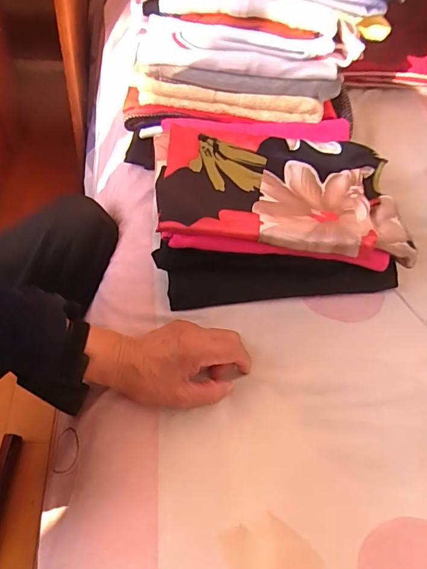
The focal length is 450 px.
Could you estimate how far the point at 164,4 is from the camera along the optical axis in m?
0.54

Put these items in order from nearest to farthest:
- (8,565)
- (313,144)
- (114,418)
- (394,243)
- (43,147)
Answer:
(114,418)
(394,243)
(313,144)
(8,565)
(43,147)

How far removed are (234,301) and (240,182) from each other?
0.450 ft

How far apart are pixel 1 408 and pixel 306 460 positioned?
66.1 cm

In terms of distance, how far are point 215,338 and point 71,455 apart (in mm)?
191

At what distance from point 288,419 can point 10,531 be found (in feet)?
2.05

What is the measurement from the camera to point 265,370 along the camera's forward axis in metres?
0.48

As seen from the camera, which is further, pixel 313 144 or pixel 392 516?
pixel 313 144

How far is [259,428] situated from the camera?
444mm

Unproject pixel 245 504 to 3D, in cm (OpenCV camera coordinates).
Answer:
(2.7, 19.7, 40.9)

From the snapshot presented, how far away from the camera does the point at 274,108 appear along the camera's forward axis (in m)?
0.59

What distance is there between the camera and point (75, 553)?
402 millimetres

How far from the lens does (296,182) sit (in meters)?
0.53

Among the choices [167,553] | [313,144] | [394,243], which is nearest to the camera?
[167,553]

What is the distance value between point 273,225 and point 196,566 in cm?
32.4

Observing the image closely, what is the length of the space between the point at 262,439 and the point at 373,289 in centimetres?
22.7

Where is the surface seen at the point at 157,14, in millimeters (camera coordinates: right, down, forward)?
(-70, -332, 533)

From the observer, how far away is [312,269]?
0.52m

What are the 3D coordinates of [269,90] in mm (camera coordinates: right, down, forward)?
(72, -253, 579)

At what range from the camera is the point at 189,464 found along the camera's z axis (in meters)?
0.42

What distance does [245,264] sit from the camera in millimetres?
510

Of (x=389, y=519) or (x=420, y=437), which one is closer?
(x=389, y=519)

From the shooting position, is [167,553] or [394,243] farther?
[394,243]
